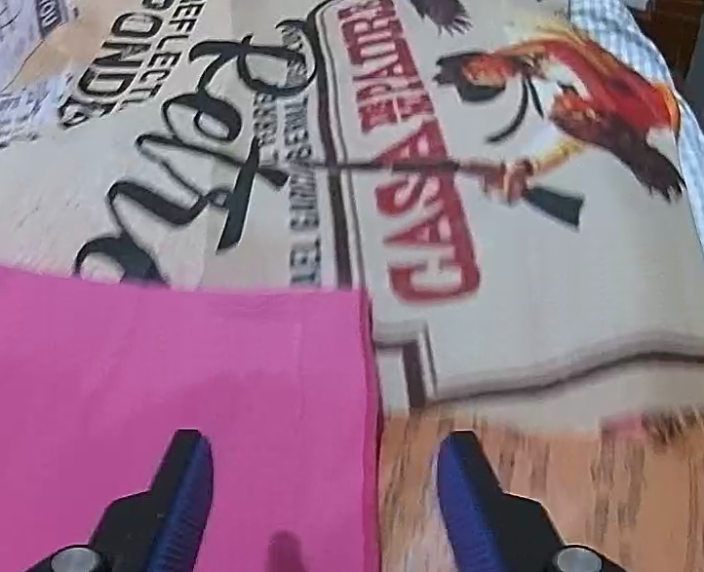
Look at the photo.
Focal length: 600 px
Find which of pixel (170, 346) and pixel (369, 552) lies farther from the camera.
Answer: pixel (170, 346)
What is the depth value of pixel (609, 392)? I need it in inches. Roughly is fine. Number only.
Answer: 8
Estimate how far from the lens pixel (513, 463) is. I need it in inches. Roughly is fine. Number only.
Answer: 7
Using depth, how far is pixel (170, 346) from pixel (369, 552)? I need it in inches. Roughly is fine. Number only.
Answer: 4
